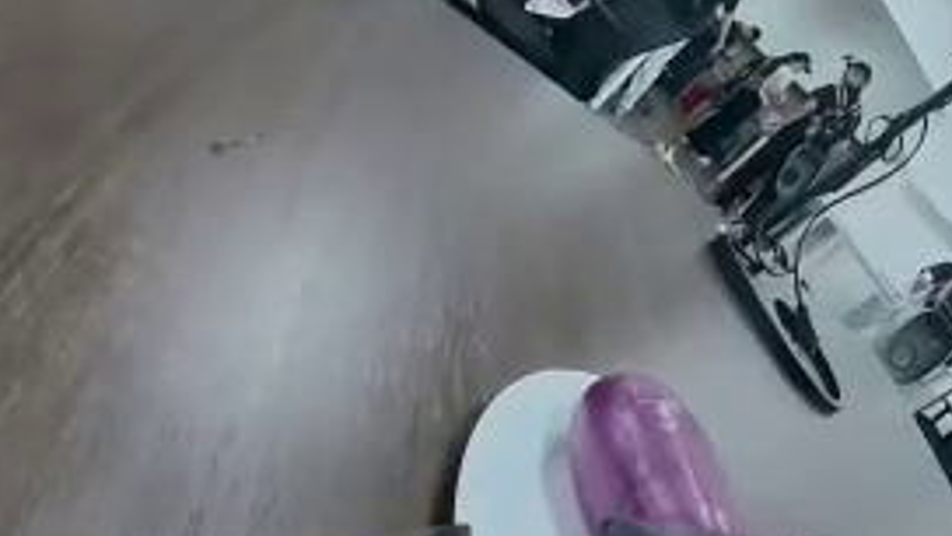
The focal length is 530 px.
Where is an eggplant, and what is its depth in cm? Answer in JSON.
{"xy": [652, 450], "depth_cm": 16.1}
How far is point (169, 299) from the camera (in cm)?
13.1
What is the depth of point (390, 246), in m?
0.209
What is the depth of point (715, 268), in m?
0.508
